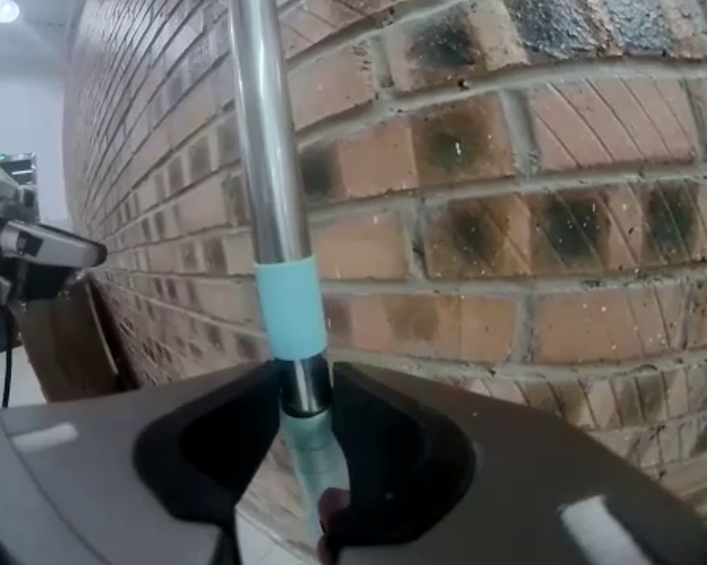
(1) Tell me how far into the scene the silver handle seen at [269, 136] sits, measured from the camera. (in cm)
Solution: 7.3cm
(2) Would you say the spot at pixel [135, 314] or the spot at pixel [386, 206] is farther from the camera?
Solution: The spot at pixel [135, 314]
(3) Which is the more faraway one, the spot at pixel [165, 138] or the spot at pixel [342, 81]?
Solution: The spot at pixel [165, 138]
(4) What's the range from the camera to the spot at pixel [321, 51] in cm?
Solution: 12.8cm
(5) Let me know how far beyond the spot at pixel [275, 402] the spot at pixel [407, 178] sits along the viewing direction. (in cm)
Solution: 4.3cm
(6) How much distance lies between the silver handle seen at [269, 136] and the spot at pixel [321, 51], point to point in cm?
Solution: 12.9cm
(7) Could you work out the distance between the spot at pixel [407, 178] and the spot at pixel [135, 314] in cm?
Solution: 84.5cm
